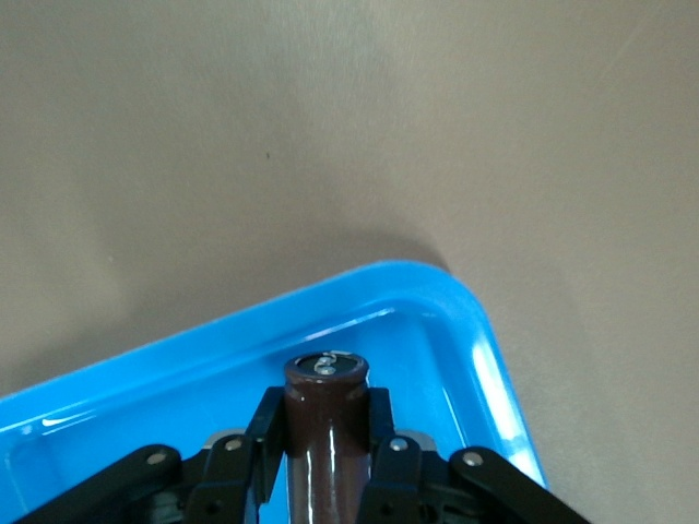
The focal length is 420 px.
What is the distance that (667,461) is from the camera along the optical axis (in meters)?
0.184

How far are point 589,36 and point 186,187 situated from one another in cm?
18.5

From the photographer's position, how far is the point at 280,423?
0.147 metres

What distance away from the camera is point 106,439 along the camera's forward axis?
0.202 meters

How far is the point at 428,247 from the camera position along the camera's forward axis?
18.6 centimetres

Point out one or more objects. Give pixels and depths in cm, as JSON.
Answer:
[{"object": "dark brown capacitor", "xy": [326, 384], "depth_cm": 13.3}, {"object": "blue tray", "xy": [482, 349], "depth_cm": 15.4}]

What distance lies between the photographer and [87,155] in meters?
0.196

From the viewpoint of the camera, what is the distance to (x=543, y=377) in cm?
18.6

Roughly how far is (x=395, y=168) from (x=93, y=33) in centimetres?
15.1

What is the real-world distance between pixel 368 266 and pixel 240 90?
101 mm

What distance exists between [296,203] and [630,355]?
16.0 cm

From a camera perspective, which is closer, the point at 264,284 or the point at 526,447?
the point at 526,447

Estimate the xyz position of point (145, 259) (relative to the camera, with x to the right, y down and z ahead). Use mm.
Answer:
(-97, -3, 197)

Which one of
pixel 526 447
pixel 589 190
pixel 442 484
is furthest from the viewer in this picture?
pixel 589 190

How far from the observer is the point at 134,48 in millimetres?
190

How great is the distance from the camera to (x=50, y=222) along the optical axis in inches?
7.87

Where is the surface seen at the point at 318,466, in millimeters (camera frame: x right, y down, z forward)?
(-11, 64, 134)

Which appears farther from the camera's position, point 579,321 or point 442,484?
point 579,321
